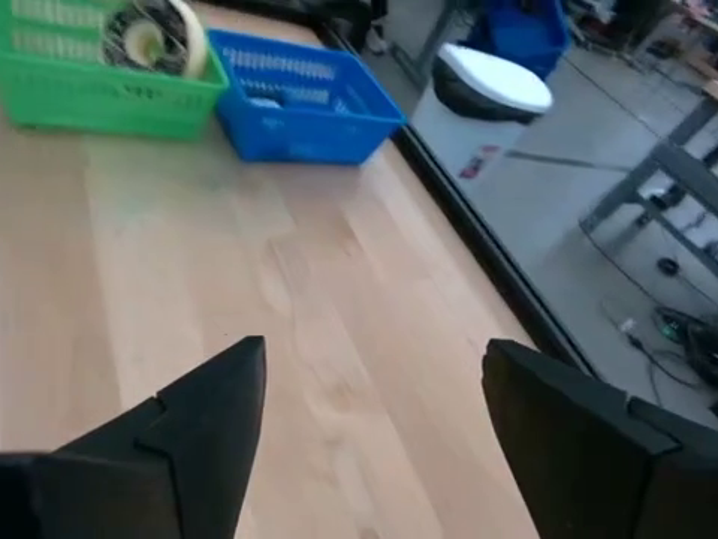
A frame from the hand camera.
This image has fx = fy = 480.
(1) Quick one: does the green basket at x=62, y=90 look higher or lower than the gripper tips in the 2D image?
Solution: Higher
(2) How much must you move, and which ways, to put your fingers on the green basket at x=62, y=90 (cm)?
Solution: Left: 18.0 cm, up: 5.7 cm, forward: 23.2 cm
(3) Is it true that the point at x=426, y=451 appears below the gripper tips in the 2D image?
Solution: Yes
